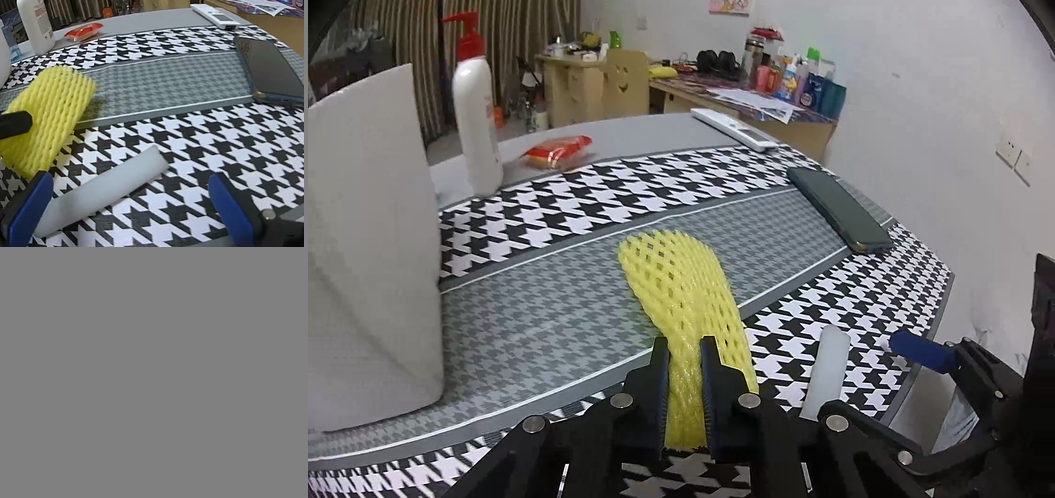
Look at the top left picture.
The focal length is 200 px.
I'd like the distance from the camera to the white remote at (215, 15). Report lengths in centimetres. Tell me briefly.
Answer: From the viewpoint of this photo, the white remote at (215, 15) is 36.2 centimetres away.
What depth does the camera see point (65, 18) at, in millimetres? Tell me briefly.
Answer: Seen from the camera, point (65, 18) lies at a depth of 3146 millimetres.
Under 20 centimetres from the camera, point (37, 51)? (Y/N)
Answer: N.
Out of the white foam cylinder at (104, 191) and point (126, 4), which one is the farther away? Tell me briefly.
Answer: As for the white foam cylinder at (104, 191) and point (126, 4), the farther away is point (126, 4).
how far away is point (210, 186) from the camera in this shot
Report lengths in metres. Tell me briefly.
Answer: Point (210, 186) lies at roughly 0.115 metres from the camera.
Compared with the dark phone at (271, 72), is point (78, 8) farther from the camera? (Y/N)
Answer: Y.
